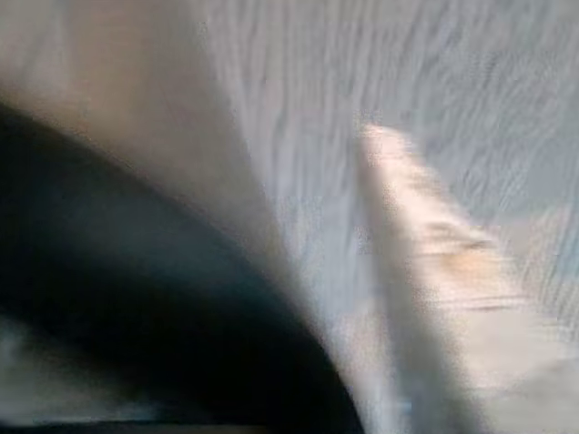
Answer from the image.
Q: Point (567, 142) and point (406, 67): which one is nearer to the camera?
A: Point (406, 67)
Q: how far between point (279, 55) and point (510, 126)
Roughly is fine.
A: 0.20m
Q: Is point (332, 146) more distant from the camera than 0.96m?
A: No
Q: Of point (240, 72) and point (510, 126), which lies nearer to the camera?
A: Point (240, 72)
